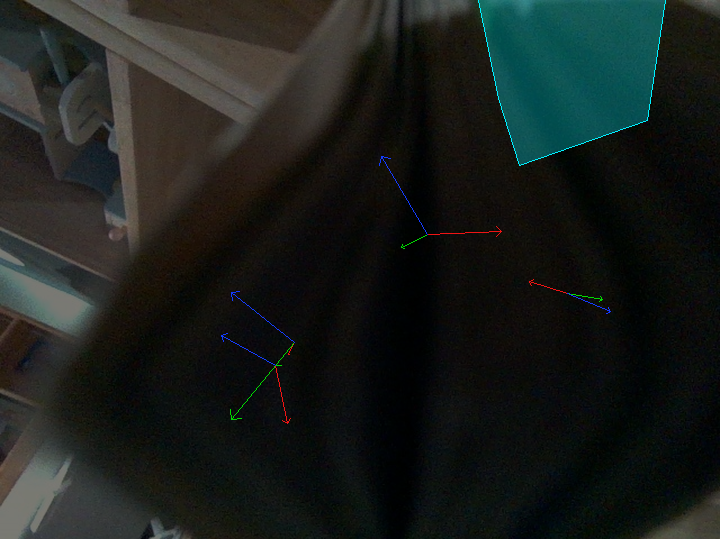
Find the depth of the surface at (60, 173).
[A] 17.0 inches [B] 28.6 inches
B
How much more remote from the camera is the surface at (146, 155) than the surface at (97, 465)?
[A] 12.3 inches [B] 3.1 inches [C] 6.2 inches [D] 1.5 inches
A
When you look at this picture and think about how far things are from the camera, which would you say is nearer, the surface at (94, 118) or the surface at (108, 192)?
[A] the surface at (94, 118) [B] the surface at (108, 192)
A
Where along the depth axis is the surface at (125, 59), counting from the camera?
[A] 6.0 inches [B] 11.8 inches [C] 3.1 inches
B
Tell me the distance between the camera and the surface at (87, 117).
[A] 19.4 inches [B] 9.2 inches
A
